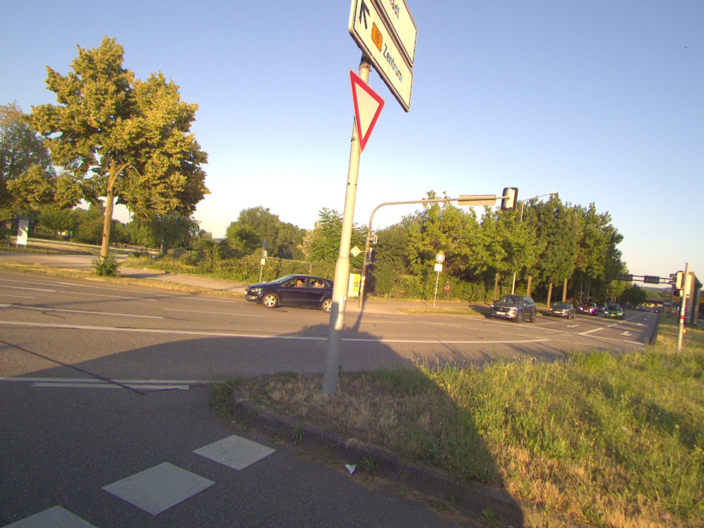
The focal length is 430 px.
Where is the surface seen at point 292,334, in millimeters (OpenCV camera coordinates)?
(-1462, 1673, 10732)

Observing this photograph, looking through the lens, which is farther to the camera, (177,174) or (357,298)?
(357,298)

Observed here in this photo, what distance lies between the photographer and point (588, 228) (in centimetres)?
5728

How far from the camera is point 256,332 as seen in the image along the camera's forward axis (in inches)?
404

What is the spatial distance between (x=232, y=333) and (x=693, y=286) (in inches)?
698

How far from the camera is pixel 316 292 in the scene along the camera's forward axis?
695 inches

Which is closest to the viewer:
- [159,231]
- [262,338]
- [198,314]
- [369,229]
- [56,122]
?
[262,338]

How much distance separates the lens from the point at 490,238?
34.3 metres

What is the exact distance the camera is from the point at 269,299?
1702cm

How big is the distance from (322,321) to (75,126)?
42.3ft

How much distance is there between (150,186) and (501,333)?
15972mm

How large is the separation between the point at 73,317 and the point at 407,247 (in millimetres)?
29814

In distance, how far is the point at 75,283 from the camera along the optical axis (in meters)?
17.7

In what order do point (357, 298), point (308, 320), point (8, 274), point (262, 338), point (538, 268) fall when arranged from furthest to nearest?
point (538, 268)
point (357, 298)
point (8, 274)
point (308, 320)
point (262, 338)

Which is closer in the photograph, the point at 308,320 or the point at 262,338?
the point at 262,338

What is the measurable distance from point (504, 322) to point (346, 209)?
23150mm

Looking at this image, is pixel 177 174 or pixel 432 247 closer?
pixel 177 174

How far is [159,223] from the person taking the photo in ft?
154

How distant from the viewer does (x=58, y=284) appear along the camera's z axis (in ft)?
52.5

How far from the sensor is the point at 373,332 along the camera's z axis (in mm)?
12960

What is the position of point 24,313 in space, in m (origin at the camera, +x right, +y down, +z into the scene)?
(-6.69, 0.97, 8.92)

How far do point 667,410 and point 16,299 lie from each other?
13.3 metres

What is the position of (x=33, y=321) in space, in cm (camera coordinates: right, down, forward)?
(-587, 102, 804)
